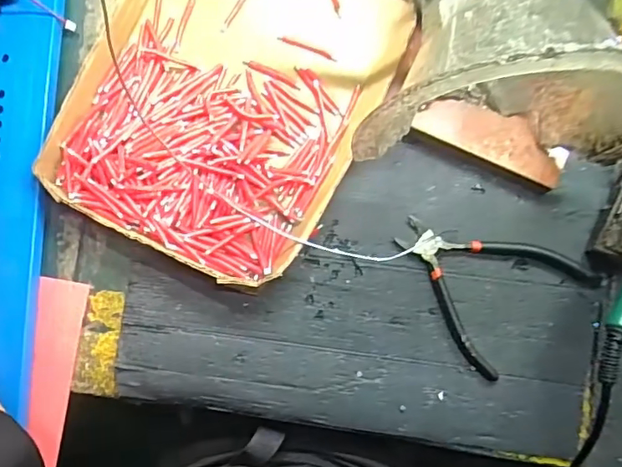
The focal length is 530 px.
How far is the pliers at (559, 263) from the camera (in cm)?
45.6
